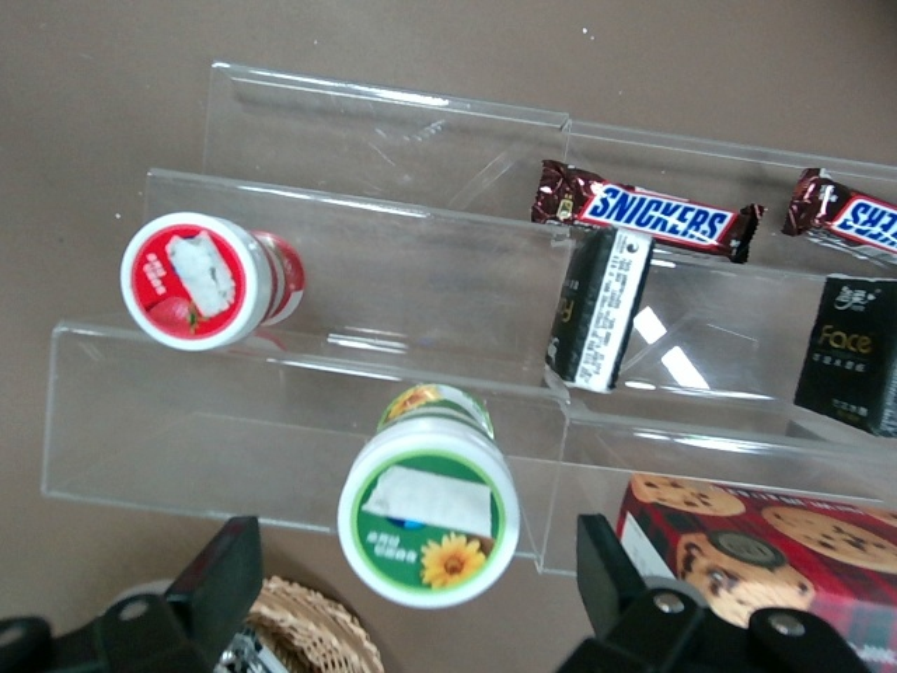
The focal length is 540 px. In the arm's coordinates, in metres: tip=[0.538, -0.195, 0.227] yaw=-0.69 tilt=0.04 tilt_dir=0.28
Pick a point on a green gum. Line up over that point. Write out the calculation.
Green gum: pixel (428, 511)
Spot straight below the gripper: (421, 516)
Error right in the image ≈ 0.002 m
Error up in the image ≈ 0.002 m
Image right, in the arm's axes = (cos(yaw), sin(yaw)) = (cos(-0.69), sin(-0.69)) = (0.771, -0.637)
Image up, in the arm's axes = (-sin(yaw), cos(yaw)) = (0.637, 0.771)
Move = error right * image right + error up * image up = 0.002 * (0.771, -0.637) + 0.002 * (0.637, 0.771) = (0.003, 0.000) m
Target = tip + move = (0.538, -0.195) + (0.003, 0.000) = (0.541, -0.195) m
Length of the move = sqrt(0.003^2 + 0.000^2) = 0.003 m
Already lined up (within 0.02 m)? 0.003 < 0.02, so yes
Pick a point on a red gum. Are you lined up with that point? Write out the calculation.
Red gum: pixel (199, 276)
Spot straight below the gripper: (421, 516)
Error right in the image ≈ -0.087 m
Error up in the image ≈ 0.073 m
Image right, in the arm's axes = (cos(yaw), sin(yaw)) = (cos(-0.69), sin(-0.69)) = (0.771, -0.637)
Image up, in the arm's axes = (-sin(yaw), cos(yaw)) = (0.637, 0.771)
Move = error right * image right + error up * image up = -0.087 * (0.771, -0.637) + 0.073 * (0.637, 0.771) = (-0.021, 0.112) m
Target = tip + move = (0.538, -0.195) + (-0.021, 0.112) = (0.517, -0.083) m
Length of the move = sqrt((-0.021)^2 + 0.112^2) = 0.114 m
Lined up (within 0.02 m)? 0.114 >= 0.02, so no
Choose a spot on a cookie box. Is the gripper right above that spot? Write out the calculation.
Cookie box: pixel (756, 540)
Spot straight below the gripper: (421, 516)
Error right in the image ≈ 0.118 m
Error up in the image ≈ -0.025 m
Image right, in the arm's axes = (cos(yaw), sin(yaw)) = (cos(-0.69), sin(-0.69)) = (0.771, -0.637)
Image up, in the arm's axes = (-sin(yaw), cos(yaw)) = (0.637, 0.771)
Move = error right * image right + error up * image up = 0.118 * (0.771, -0.637) + (-0.025) * (0.637, 0.771) = (0.075, -0.094) m
Target = tip + move = (0.538, -0.195) + (0.075, -0.094) = (0.613, -0.289) m
Length of the move = sqrt(0.075^2 + (-0.094)^2) = 0.120 m
Lined up (within 0.02 m)? 0.120 >= 0.02, so no
